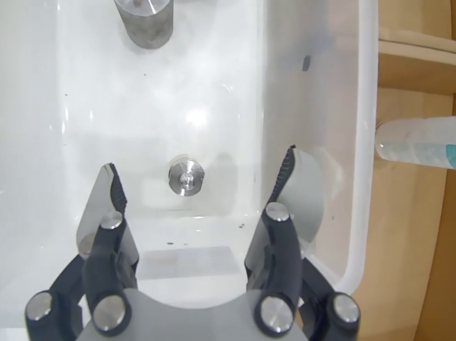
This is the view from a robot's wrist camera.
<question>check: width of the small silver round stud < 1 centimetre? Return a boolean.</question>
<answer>false</answer>
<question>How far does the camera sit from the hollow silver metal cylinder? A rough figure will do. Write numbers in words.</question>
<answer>thirteen centimetres</answer>
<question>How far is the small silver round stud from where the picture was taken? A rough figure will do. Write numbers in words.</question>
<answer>fifteen centimetres</answer>
